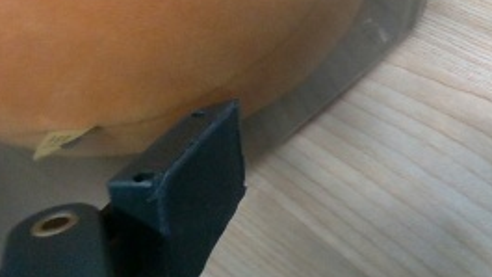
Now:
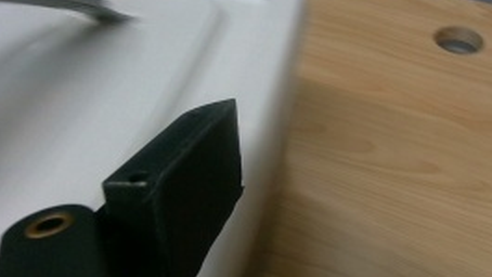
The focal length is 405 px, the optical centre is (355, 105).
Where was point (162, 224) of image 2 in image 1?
on the gripper
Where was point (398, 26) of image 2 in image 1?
out of view
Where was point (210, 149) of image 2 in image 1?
on the gripper
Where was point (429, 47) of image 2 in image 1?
out of view
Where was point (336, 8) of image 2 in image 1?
out of view
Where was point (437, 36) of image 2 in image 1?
out of view
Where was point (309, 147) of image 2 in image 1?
out of view
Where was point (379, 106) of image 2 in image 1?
out of view
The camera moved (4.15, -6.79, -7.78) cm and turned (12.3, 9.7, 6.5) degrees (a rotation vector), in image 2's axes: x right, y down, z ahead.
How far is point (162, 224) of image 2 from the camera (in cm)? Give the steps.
Match in image 1: it moves with the camera, so can't triangulate
Depth ≈ 6.3 cm
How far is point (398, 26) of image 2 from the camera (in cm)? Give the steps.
Match in image 1: out of view, so can't triangulate
Depth ≈ 41.6 cm
